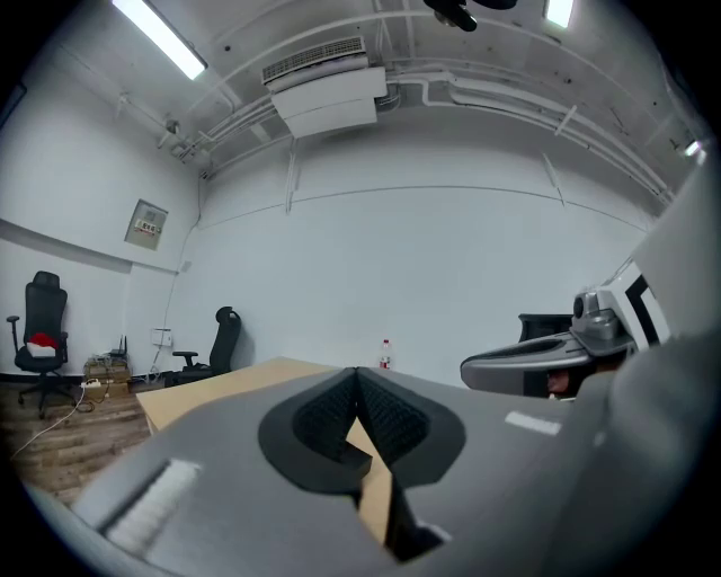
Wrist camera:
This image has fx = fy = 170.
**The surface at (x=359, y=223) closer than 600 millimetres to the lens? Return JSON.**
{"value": false}

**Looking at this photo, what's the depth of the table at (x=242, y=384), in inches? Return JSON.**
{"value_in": 26.7}

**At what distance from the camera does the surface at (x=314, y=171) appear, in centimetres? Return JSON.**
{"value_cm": 156.9}

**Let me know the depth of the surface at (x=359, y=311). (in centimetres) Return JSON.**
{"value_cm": 119.5}

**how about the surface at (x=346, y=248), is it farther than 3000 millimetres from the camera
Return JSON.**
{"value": false}

